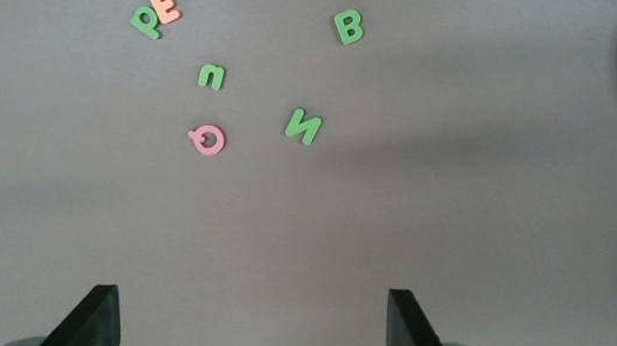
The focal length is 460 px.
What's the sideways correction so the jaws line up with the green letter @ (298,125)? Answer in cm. Looks like 2.6 cm to the right.
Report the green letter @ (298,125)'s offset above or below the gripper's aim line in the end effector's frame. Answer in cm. It's 4.9 cm up.
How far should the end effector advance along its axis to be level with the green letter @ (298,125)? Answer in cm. Still 32.4 cm.
